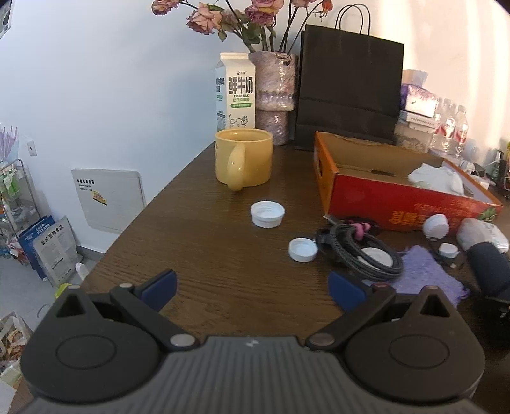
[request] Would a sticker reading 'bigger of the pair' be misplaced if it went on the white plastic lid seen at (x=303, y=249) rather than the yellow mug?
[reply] yes
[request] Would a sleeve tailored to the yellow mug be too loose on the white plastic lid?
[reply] yes
